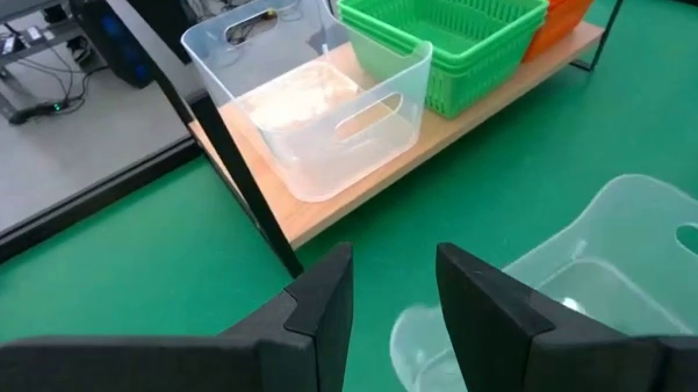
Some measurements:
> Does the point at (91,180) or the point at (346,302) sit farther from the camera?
the point at (91,180)
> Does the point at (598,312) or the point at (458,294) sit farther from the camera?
the point at (598,312)
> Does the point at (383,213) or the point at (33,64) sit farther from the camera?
the point at (33,64)
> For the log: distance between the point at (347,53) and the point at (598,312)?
34.4 cm
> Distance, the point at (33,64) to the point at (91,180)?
144.4 cm
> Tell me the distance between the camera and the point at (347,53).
42.6 cm
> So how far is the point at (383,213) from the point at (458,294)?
25.3 cm
